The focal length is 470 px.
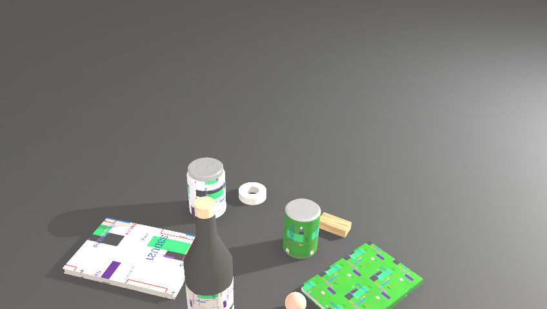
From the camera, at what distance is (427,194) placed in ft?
3.97

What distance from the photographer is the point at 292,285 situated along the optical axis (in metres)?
0.94

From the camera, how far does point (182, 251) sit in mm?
992

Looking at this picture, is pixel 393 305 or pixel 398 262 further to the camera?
pixel 398 262

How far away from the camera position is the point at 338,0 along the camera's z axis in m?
2.82

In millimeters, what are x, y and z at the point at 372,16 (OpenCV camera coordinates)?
(538, -752, 2564)

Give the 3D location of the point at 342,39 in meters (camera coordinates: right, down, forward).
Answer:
(0.324, -0.542, 2.222)

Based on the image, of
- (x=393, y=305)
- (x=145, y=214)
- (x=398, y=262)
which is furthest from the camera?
(x=145, y=214)

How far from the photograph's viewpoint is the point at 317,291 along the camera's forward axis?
91.1 centimetres

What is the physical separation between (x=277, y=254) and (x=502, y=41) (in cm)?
183.2

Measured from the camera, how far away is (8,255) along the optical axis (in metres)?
0.99

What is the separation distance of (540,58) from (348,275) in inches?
66.03

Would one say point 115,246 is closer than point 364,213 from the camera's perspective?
Yes

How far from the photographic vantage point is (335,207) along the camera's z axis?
1154mm

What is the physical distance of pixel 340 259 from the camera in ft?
3.23

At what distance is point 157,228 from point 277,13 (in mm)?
1797

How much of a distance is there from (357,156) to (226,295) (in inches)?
28.37

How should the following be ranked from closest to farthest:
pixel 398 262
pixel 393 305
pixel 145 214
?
pixel 393 305 < pixel 398 262 < pixel 145 214

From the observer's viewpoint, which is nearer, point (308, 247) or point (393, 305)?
point (393, 305)

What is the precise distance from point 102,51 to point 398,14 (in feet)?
5.18

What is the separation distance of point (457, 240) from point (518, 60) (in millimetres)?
1327

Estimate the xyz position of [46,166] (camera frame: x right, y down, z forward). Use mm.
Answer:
(-608, 32, 1266)

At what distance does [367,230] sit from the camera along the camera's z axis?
1.09 meters
